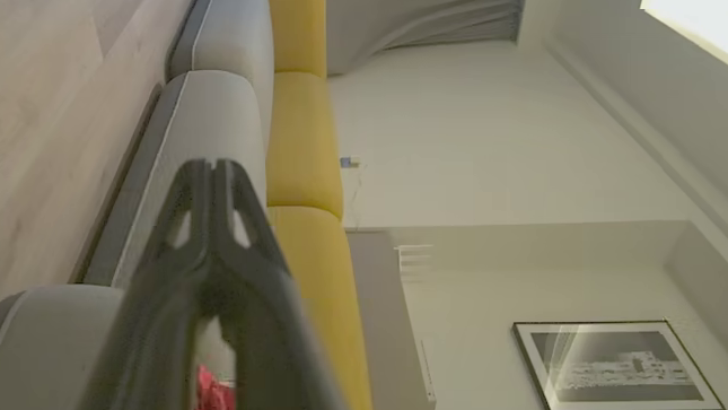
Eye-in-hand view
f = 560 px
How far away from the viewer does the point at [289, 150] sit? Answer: approximately 2.441 m
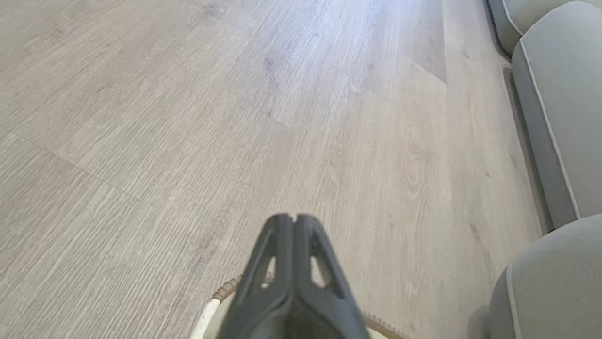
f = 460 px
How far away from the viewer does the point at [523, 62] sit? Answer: approximately 1.595 m
